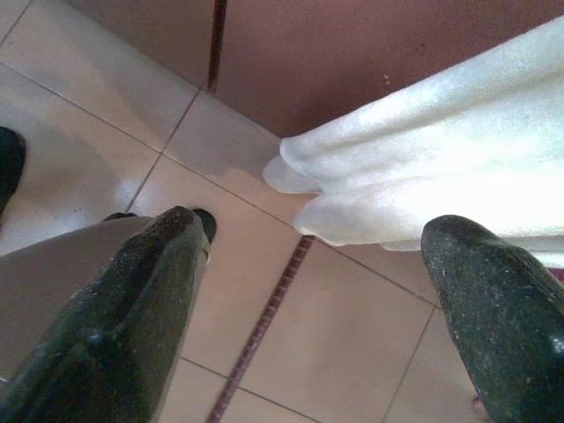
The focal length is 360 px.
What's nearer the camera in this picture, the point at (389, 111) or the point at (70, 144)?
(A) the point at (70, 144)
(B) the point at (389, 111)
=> B
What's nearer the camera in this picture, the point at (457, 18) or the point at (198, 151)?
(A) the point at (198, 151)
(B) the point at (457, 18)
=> B
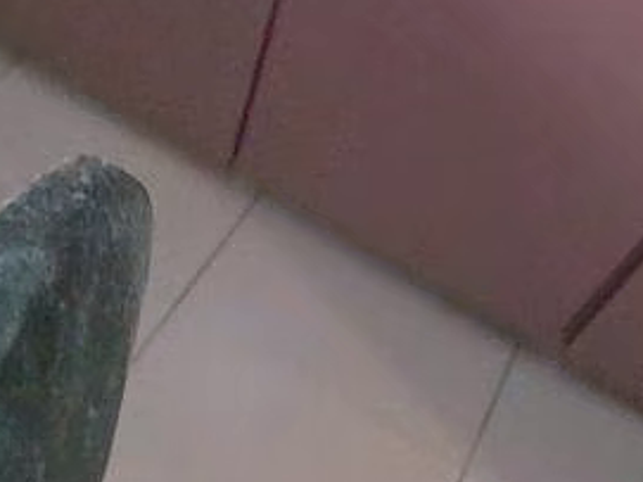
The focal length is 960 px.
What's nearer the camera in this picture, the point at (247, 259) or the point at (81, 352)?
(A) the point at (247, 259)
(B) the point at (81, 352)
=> B
